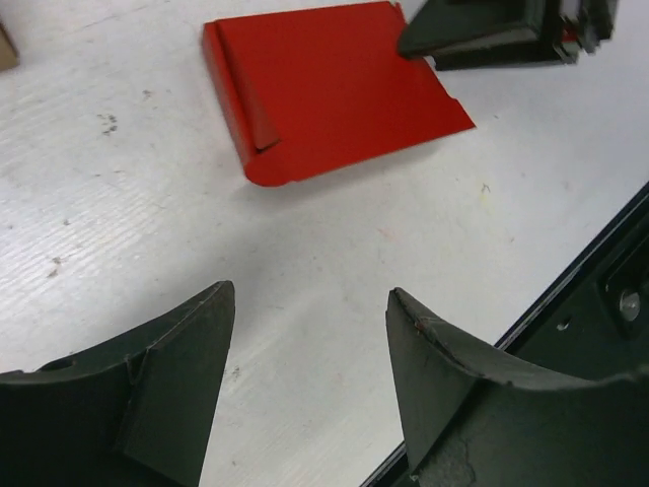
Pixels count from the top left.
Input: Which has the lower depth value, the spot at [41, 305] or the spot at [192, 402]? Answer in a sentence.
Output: From the camera's viewpoint, the closer of the spot at [41, 305] and the spot at [192, 402] is the spot at [192, 402].
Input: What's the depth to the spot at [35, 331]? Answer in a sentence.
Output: The distance between the lens and the spot at [35, 331] is 19.3 centimetres.
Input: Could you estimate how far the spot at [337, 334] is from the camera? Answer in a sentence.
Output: Along the camera's viewing axis, the spot at [337, 334] is 25.6 centimetres out.
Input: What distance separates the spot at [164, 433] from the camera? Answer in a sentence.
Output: In camera coordinates, the spot at [164, 433] has a depth of 8.7 centimetres.
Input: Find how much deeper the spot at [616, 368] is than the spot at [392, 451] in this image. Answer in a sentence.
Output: With the spot at [392, 451] set to zero depth, the spot at [616, 368] sits at 10.0 centimetres.
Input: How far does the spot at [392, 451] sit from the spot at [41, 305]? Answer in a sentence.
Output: A straight line from the spot at [41, 305] to the spot at [392, 451] would be 22.9 centimetres long.
